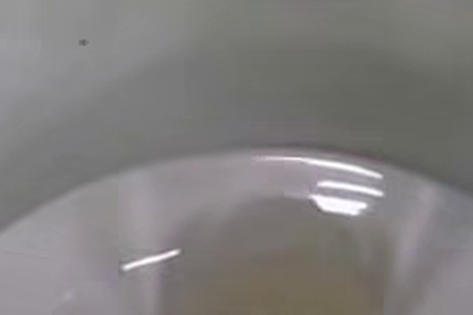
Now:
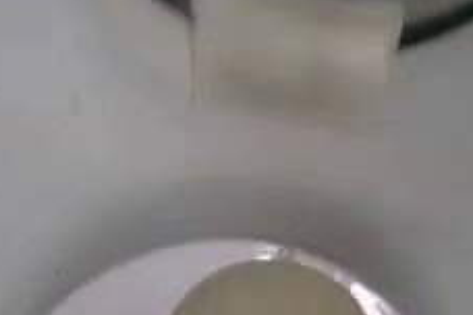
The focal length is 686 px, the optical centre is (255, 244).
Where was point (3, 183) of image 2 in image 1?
out of view
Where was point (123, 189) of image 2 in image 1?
[65, 68]
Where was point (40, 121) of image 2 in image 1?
out of view
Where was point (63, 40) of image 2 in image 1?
out of view
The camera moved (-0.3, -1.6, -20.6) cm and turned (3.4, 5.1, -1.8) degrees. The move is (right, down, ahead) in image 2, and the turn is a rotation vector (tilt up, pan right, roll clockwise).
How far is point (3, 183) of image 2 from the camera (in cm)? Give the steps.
Same point in image 1: out of view, so can't triangulate
Estimated depth ≈ 44.2 cm
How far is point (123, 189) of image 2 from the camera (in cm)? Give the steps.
Same point in image 1: (65, 68)
Lens distortion: small
Corrected for the turn = (65, 68) rotated by (-3.4, -5.1, 1.8) degrees = (6, 100)
Shift in x = 6 − 123 = -117 px
Pixels from centre = 6 − 255 = -249 px
Depth = (focal length × move right − pixels from centre × move ahead) ÷ shift = (686 × (-0.3) − (-249) × (-20.6)) ÷ (-117) = (-205.8 − 5129.4) ÷ (-117) = -5335.2 ÷ (-117) = 45.6 cm
